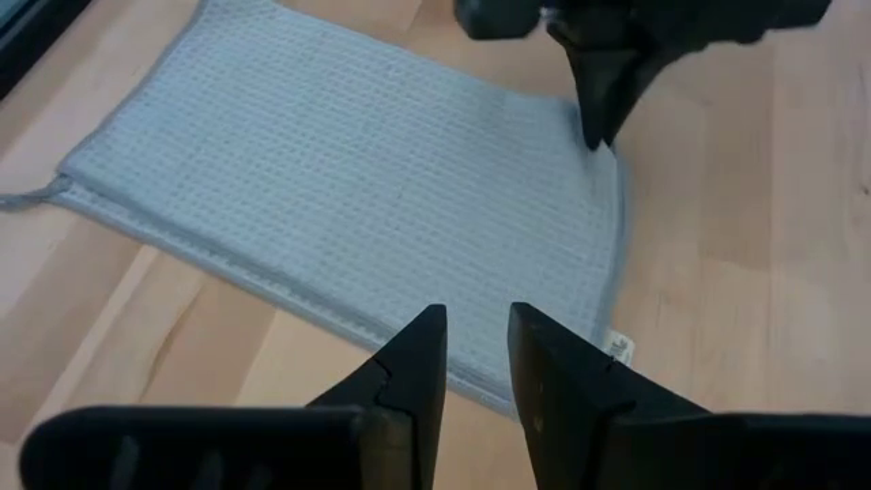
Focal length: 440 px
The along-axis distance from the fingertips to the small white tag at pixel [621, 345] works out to 11.8cm.
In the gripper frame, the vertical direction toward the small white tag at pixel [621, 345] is down.
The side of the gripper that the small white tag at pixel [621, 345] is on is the right.
